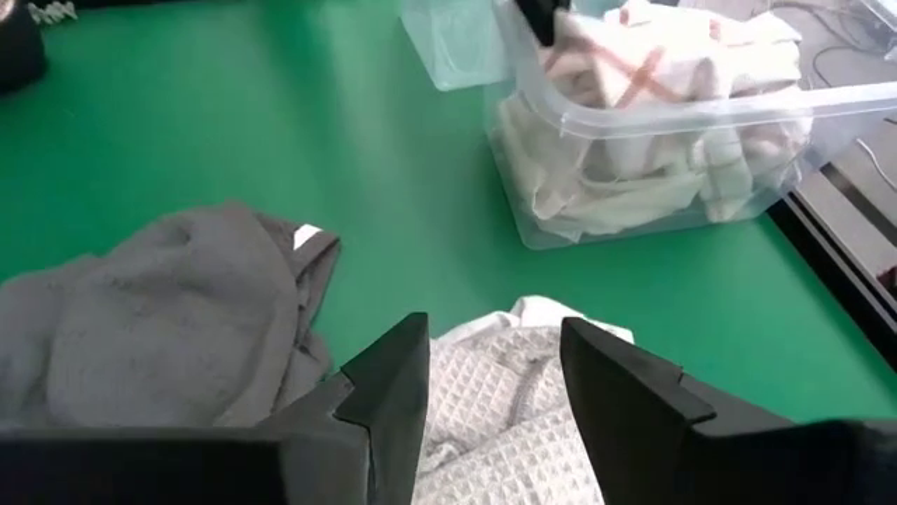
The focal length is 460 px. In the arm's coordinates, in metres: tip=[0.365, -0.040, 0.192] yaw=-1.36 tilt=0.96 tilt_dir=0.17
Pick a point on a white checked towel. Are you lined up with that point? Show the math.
White checked towel: pixel (502, 450)
Spot straight below the gripper: (463, 448)
Error right in the image ≈ 0.017 m
Error up in the image ≈ -0.003 m
Image right, in the arm's axes = (cos(yaw), sin(yaw)) = (cos(-1.36), sin(-1.36)) = (0.209, -0.978)
Image up, in the arm's axes = (-sin(yaw), cos(yaw)) = (0.978, 0.209)
Move = error right · image right + error up · image up = 0.017 · (0.209, -0.978) + (-0.003) · (0.978, 0.209) = (0.001, -0.017) m
New position = tip + move = (0.365, -0.040) + (0.001, -0.017) = (0.366, -0.057) m
Distance to move = √(0.001² + (-0.017)²) = 0.017 m
Lined up (within 0.02 m)? 0.017 < 0.02, so yes
